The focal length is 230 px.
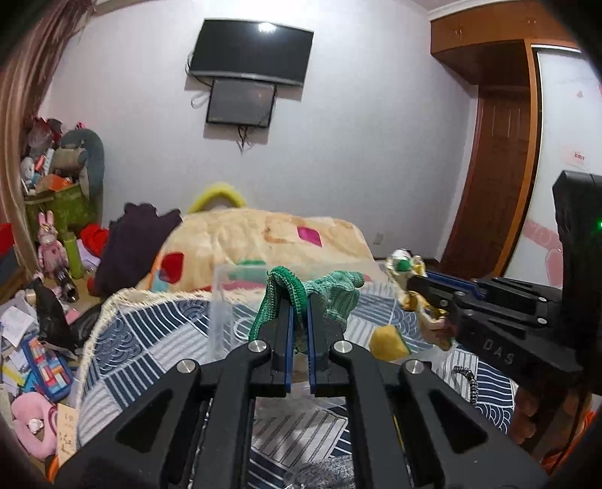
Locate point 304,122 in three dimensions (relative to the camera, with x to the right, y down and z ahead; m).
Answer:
(0.017, -0.789, 1.372)

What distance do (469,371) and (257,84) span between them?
152.7 cm

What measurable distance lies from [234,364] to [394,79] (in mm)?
1965

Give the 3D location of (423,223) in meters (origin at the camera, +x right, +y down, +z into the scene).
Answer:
(1.169, -0.187, 2.002)

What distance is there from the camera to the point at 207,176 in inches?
53.94

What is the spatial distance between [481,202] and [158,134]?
2656 millimetres

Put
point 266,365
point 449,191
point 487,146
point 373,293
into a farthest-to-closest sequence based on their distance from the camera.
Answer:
point 449,191 > point 487,146 > point 373,293 > point 266,365

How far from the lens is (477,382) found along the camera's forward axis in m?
0.190

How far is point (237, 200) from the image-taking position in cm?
146.0

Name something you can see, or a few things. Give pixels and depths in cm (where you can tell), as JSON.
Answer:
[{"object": "scrunchie", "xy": [403, 267], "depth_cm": 17.0}, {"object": "green knitted glove", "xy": [331, 293], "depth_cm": 14.5}, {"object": "clear plastic box", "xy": [222, 301]}, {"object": "grey packet", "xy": [320, 478]}]

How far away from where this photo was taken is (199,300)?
0.999ft

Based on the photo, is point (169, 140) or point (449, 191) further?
point (449, 191)

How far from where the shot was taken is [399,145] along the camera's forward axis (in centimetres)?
160.1

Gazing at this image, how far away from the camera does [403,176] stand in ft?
5.666

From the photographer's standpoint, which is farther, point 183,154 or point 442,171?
point 442,171

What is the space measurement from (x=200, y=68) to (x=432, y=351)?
1.596m

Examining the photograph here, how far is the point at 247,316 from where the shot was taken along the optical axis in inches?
11.19

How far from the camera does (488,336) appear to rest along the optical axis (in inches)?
2.85
